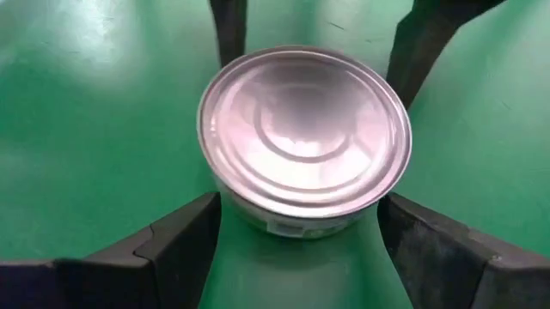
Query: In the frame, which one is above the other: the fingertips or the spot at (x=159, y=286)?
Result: The fingertips.
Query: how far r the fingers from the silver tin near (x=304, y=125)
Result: 1.2 inches.
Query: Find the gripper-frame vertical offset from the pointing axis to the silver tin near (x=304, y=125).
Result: Up: 1.2 inches.
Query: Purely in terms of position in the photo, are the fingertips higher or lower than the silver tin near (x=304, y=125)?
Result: Lower.
